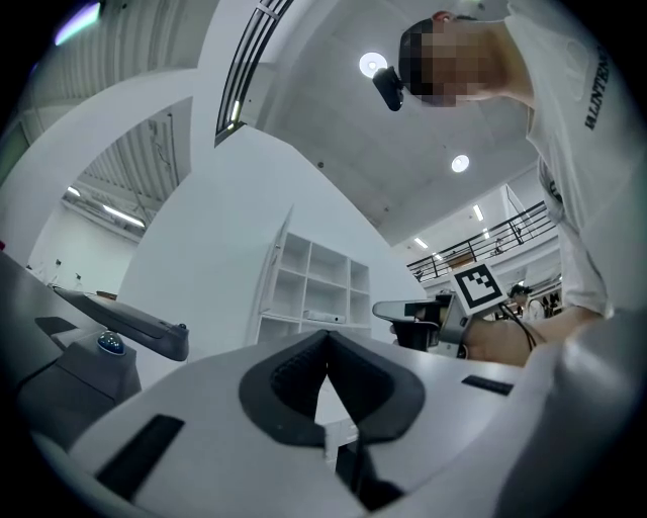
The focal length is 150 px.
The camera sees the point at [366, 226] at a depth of 2.36 metres.
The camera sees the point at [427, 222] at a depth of 4.98 metres.
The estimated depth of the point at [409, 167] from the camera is 4.21 metres.
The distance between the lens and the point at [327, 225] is 1.85 metres.
